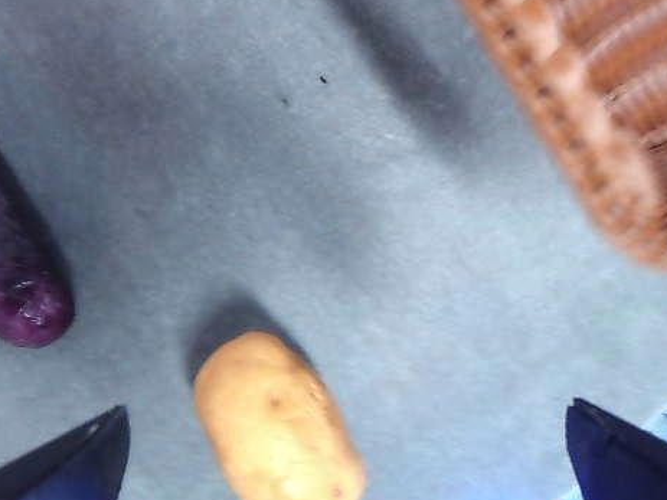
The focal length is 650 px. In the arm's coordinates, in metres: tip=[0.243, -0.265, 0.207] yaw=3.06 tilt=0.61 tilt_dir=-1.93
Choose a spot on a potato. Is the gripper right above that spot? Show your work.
Potato: pixel (280, 434)
Where the gripper would land: (286, 434)
Offset right in the picture ≈ -0.003 m
Offset up in the picture ≈ 0.001 m
Picture right, in the arm's axes = (cos(yaw), sin(yaw)) = (cos(3.06), sin(3.06)) = (-0.997, 0.082)
Picture up, in the arm's axes = (-sin(yaw), cos(yaw)) = (-0.082, -0.997)
Move = offset right * picture right + offset up * picture up = -0.003 * (-0.997, 0.082) + 0.001 * (-0.082, -0.997) = (0.003, -0.001) m
New position = tip + move = (0.243, -0.265) + (0.003, -0.001) = (0.246, -0.266) m
Length of the move = sqrt(0.003^2 + (-0.001)^2) = 0.003 m
Lined up (within 0.02 m)? 0.003 < 0.02, so yes
